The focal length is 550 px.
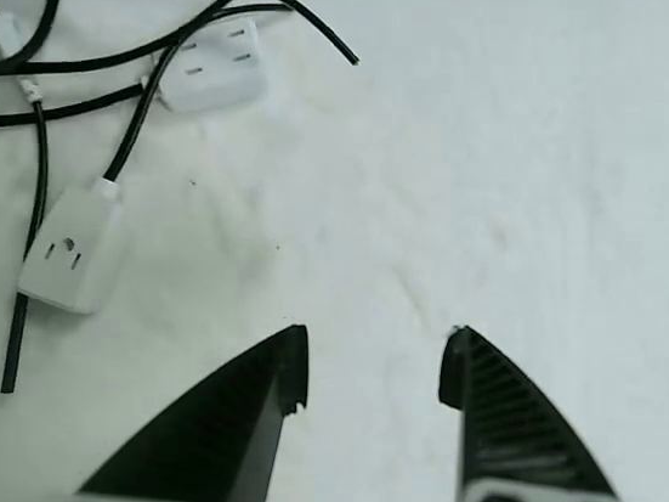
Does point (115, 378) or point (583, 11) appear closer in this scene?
point (115, 378)

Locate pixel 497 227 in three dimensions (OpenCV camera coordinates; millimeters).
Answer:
(74, -11, 248)

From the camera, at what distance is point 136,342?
239 millimetres

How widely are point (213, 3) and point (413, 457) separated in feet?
0.751

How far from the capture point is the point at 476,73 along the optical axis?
0.263m

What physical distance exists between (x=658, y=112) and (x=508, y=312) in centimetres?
12.2

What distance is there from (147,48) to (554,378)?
0.237 meters

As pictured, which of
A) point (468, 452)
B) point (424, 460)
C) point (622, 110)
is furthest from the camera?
point (622, 110)

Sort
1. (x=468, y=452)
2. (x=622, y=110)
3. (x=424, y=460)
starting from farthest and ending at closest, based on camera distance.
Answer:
(x=622, y=110) > (x=424, y=460) > (x=468, y=452)

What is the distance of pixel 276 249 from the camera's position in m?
0.246

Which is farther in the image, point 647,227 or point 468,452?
point 647,227

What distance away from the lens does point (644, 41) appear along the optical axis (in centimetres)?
26.6

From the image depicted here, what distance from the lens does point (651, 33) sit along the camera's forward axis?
26.7 cm

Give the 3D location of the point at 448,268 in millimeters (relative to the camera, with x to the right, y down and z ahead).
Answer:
(51, 8, 245)

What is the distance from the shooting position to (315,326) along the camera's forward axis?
240 mm

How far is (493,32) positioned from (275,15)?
10.6 centimetres

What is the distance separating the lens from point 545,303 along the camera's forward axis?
0.793 feet

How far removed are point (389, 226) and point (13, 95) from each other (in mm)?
186

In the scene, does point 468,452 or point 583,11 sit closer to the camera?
point 468,452

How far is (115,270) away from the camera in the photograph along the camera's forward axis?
243mm

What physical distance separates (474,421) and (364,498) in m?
0.150

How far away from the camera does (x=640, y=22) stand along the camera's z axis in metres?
0.268

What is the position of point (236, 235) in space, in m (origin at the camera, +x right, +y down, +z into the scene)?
(-0.044, -0.007, 0.248)
